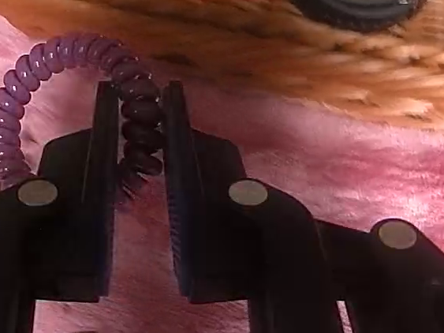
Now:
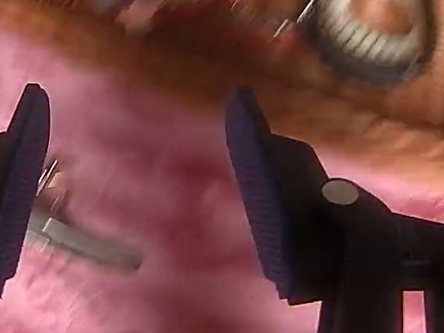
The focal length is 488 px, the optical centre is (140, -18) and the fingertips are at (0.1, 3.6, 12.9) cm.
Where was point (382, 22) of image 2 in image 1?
out of view
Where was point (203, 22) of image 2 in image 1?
out of view
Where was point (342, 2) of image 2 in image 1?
out of view
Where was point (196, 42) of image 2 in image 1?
[167, 2]
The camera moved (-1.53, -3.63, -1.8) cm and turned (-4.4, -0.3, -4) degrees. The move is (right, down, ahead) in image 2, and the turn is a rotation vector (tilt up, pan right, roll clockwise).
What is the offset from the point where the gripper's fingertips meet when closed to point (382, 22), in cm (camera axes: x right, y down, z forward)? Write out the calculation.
In image 1: out of view, so can't triangulate
Estimated depth ≈ 22.2 cm
Right of the camera ≈ 12.1 cm
Down from the camera ≈ 2.0 cm
From the fingertips = (right, down, depth) − fingertips = (12.1, 2.0, 22.2) − (0.1, 3.6, 12.9) = (12.0, -1.6, 9.3) cm
Is that point where the fingertips would close? no
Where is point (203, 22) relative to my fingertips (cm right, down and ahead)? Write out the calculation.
In image 1: out of view, so can't triangulate
Estimated depth ≈ 24.4 cm
Right of the camera = (x − centre x) × depth ÷ focal length = (203 − 140) × 24.4 ÷ 488 = 3.1 cm
Down from the camera = (y − centre y) × depth ÷ focal length = (22 − (-18)) × 24.4 ÷ 488 = 2.0 cm
From the fingertips = (right, down, depth) − fingertips = (3.1, 2.0, 24.4) − (0.1, 3.6, 12.9) = (3.0, -1.6, 11.5) cm
Is that point where the fingertips would close? no
